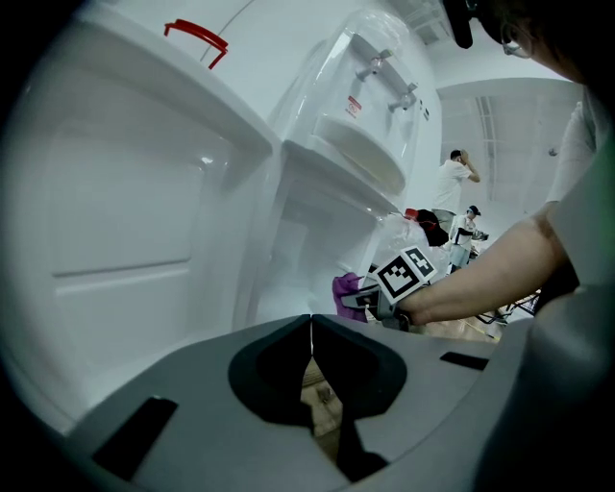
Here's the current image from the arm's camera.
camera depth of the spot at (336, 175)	22 centimetres
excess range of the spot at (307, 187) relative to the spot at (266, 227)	4 centimetres
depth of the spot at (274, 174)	17 centimetres
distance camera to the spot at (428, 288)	19 centimetres
